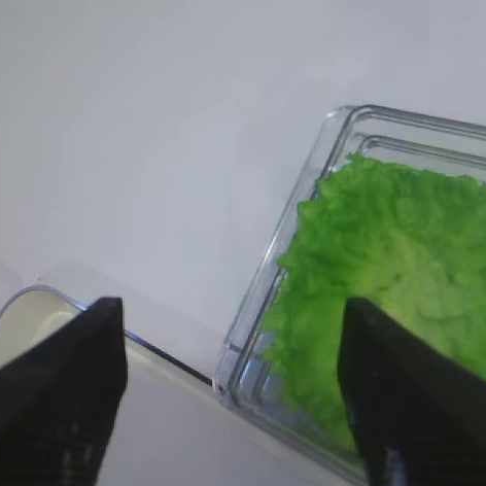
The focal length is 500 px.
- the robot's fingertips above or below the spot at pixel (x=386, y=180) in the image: Below.
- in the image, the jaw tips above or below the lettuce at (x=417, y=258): Below.
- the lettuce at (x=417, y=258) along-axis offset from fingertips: 9 cm.
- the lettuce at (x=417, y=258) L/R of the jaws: Right.
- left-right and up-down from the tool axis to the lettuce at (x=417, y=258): Right 8 cm, down 2 cm.
